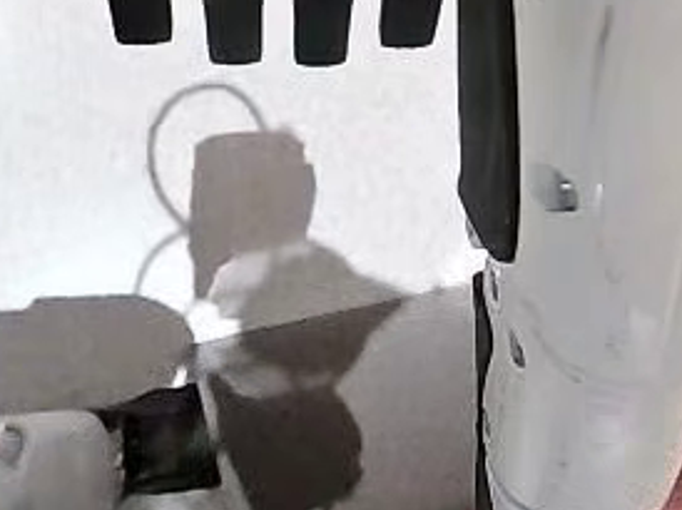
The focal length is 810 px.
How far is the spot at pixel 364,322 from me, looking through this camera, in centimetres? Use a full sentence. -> The depth of the spot at pixel 364,322 is 56.2 cm.
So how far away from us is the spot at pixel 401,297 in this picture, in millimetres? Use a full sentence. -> Looking through the camera, the spot at pixel 401,297 is about 579 mm away.
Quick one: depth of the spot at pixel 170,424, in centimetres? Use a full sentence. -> The distance from the camera to the spot at pixel 170,424 is 50.9 cm.
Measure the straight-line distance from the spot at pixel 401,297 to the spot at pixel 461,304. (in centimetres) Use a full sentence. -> The straight-line distance between the spot at pixel 401,297 and the spot at pixel 461,304 is 4.1 cm.
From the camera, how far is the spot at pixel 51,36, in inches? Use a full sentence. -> The distance from the camera to the spot at pixel 51,36 is 21.9 in.
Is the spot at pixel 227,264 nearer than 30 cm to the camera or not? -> No.
